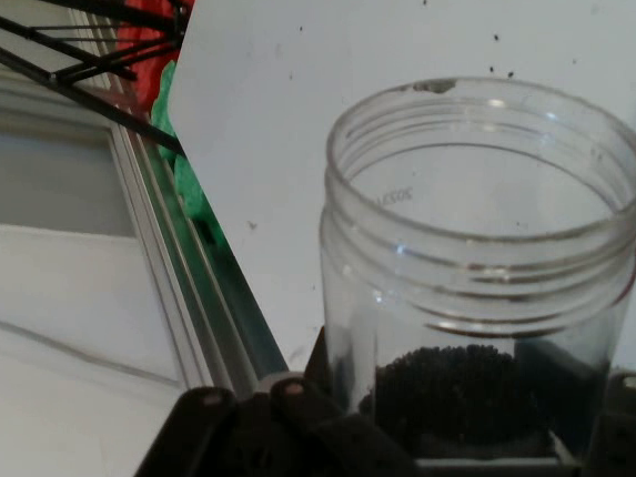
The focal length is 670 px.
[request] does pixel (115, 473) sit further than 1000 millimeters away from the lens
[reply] no
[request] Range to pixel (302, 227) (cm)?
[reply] about 48.1 centimeters
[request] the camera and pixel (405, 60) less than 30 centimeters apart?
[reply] no
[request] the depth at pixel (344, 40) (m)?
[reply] about 0.456 meters
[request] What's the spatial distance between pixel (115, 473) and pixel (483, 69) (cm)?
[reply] about 47.1 centimeters
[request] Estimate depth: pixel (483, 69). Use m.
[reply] about 0.343 meters
